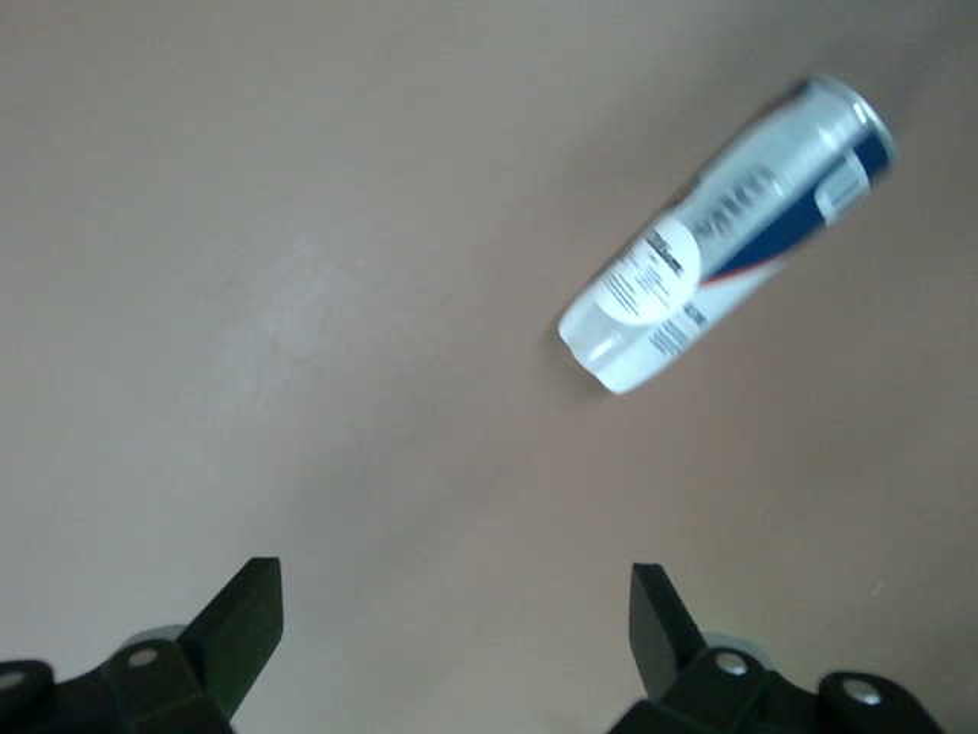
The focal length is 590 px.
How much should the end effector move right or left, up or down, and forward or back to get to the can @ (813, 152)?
19 cm right, 17 cm up, 18 cm forward
